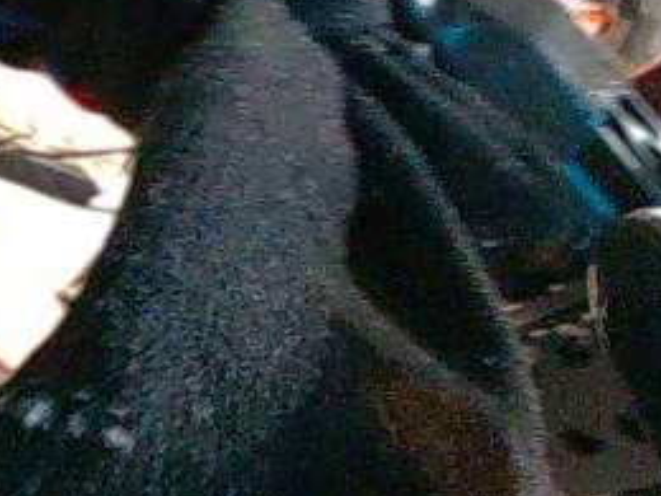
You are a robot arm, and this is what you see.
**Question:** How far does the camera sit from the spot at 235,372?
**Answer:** 0.079m

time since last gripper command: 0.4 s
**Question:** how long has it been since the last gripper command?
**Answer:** 0.4 s

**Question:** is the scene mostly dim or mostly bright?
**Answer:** mostly dim

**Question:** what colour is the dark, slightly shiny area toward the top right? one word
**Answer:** blue

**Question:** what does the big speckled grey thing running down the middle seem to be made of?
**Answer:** some kind of fabric

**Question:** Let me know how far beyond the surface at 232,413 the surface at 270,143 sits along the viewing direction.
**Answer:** 0.021m

